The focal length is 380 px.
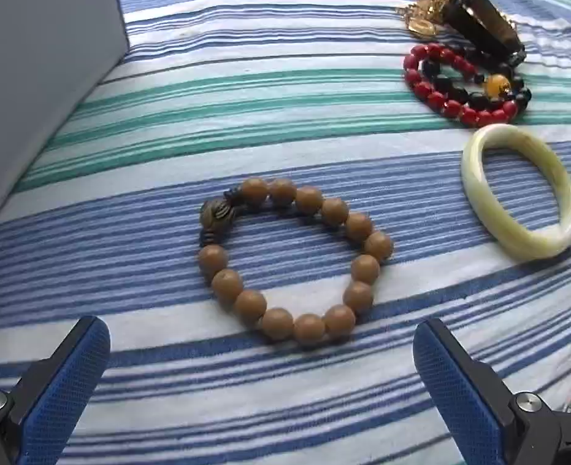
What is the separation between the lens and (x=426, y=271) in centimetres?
14.9

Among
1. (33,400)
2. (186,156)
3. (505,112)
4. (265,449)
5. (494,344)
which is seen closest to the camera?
(33,400)

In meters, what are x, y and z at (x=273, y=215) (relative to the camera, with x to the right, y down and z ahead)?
(-0.005, -0.007, 0.153)

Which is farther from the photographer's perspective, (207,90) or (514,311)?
(207,90)

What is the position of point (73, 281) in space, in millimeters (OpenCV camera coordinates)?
(-83, 20, 132)

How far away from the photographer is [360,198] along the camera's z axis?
16.1cm

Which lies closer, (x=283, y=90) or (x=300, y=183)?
(x=300, y=183)

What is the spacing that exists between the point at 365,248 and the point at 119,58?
169mm

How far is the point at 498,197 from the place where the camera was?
169 mm

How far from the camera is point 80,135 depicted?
163mm

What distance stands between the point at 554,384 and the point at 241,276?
0.149 meters

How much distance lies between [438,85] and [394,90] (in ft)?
0.093

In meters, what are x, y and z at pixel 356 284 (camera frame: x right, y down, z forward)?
(0.026, 0.019, 0.136)

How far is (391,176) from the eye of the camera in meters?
0.168

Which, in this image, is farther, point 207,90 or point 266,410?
point 207,90

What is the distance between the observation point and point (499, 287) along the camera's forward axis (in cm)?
14.8

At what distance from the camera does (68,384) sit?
0.263 feet

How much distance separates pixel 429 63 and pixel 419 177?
0.270 feet

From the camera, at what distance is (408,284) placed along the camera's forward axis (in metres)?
0.146

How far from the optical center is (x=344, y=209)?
0.487ft

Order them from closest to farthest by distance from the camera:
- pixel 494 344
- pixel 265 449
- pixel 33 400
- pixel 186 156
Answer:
pixel 33 400
pixel 265 449
pixel 494 344
pixel 186 156

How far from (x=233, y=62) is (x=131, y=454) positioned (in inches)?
7.58

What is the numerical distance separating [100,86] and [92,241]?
94 millimetres
